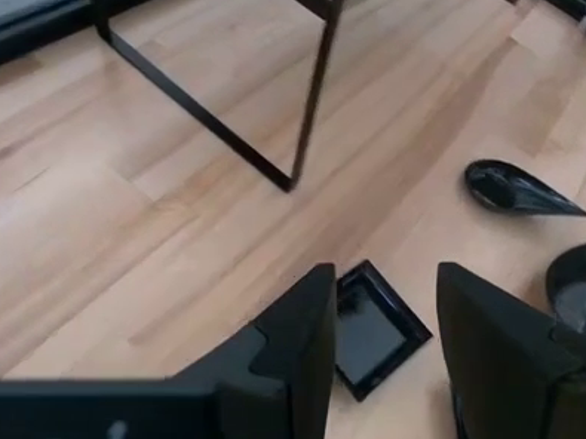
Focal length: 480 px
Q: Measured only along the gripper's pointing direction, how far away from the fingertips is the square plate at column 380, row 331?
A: Roughly 15 cm.
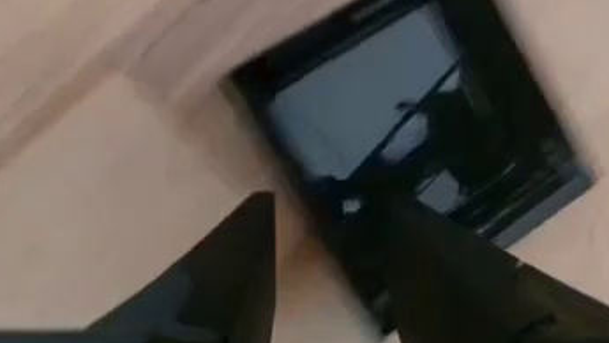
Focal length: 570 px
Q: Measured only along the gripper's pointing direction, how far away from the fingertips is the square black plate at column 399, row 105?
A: Roughly 2 cm.
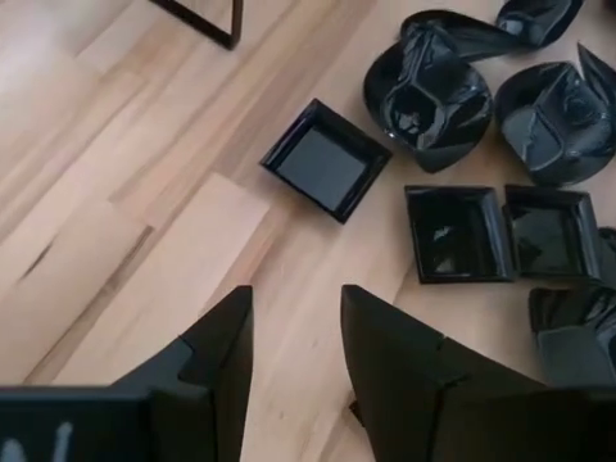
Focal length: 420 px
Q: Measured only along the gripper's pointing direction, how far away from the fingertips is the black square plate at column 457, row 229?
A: Roughly 15 cm.
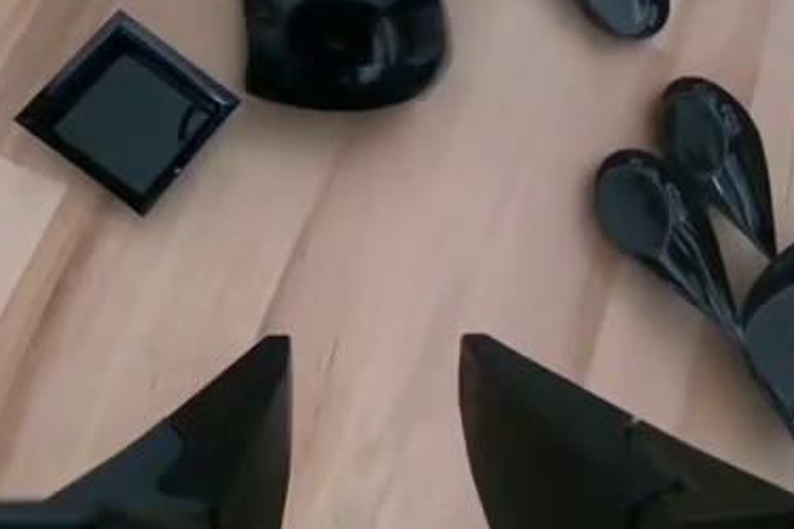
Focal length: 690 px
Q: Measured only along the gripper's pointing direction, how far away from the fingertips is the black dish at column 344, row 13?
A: Roughly 20 cm.
